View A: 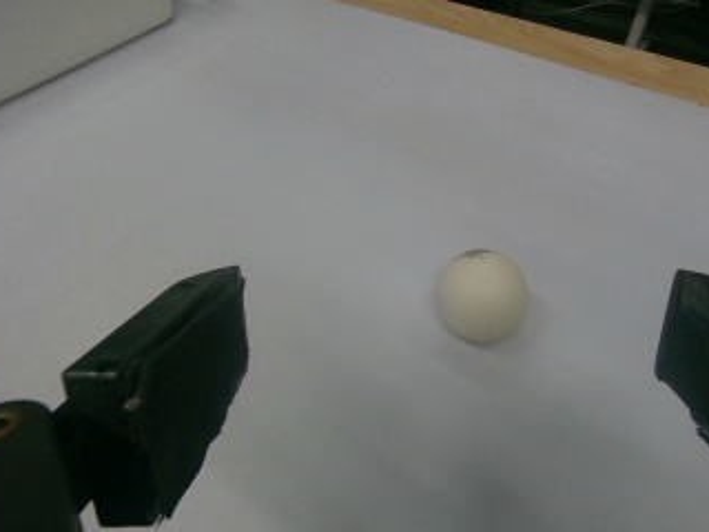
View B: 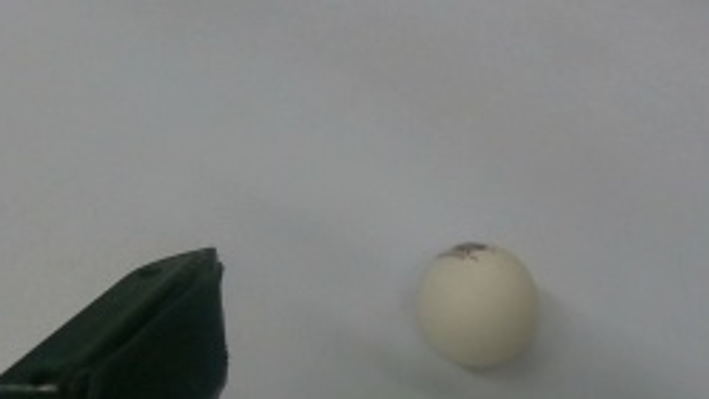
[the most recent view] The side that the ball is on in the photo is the right.
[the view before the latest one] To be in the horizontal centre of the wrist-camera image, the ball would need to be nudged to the left.
